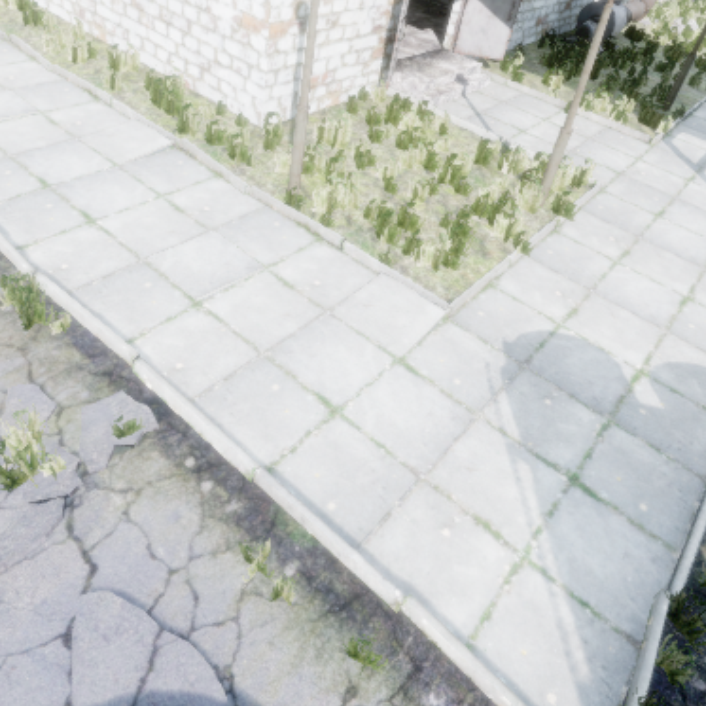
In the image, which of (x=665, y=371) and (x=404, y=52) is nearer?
(x=665, y=371)

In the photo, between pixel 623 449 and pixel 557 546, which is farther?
pixel 623 449

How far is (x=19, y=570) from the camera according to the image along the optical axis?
14.5ft

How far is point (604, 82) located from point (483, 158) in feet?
20.6

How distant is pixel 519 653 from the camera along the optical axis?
4.61 meters

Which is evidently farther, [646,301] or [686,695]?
[646,301]

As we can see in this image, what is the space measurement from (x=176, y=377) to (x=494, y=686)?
11.8 ft

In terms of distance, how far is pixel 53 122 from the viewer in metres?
8.86

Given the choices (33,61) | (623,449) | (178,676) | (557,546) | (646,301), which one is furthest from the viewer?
(33,61)

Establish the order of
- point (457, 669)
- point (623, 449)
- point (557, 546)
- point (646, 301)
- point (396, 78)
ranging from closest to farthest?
point (457, 669), point (557, 546), point (623, 449), point (646, 301), point (396, 78)

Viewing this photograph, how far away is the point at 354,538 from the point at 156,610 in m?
1.52

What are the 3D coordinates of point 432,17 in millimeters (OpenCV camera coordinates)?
(2107, -8868, 15017)

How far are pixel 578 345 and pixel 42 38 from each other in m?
11.2

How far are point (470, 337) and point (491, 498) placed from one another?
204cm

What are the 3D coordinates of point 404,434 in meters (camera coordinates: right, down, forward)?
(0.48, 0.73, 5.80)

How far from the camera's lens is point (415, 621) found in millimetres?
4595

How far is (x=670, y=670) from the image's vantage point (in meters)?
4.64

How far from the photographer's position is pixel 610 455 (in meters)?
6.03

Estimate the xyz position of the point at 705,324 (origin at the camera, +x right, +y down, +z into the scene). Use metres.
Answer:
(4.53, -0.40, 7.82)

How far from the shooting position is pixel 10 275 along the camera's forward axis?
5.94m

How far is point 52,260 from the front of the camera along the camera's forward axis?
669 cm

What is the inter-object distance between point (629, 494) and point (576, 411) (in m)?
0.96

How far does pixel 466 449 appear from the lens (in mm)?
5795
